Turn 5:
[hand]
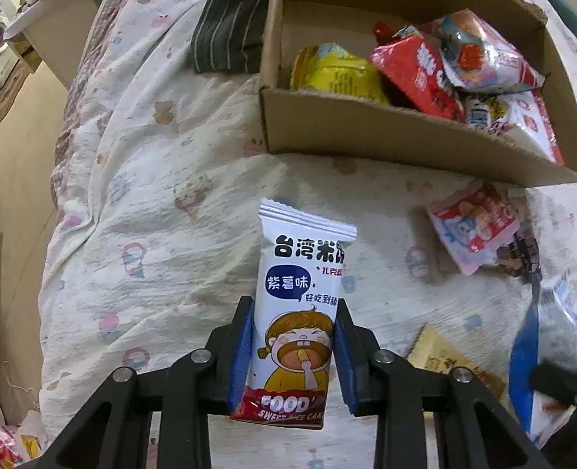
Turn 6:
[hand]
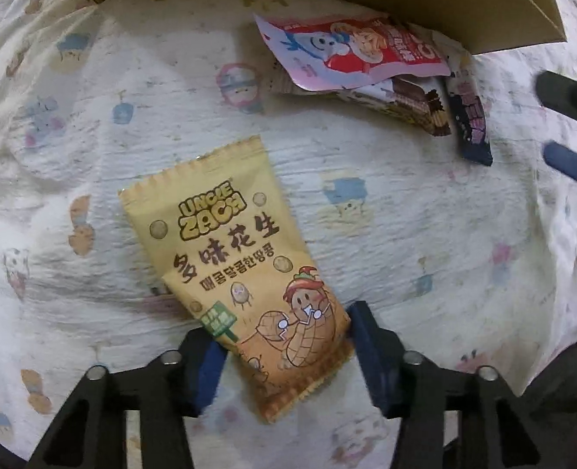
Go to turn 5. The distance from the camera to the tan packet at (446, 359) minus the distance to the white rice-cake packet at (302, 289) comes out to 47 millimetres.
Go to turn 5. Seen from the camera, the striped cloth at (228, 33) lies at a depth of 183 millimetres.
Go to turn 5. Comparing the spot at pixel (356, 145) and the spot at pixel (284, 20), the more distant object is the spot at pixel (284, 20).
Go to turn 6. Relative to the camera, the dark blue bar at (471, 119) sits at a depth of 118 millimetres.
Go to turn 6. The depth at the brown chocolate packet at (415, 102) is 104 millimetres.
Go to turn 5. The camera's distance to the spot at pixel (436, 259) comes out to 170 millimetres.
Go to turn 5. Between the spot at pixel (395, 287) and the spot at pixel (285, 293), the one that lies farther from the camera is the spot at pixel (395, 287).
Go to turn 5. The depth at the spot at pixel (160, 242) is 167 millimetres.
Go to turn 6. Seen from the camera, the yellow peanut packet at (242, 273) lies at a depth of 93 millimetres.
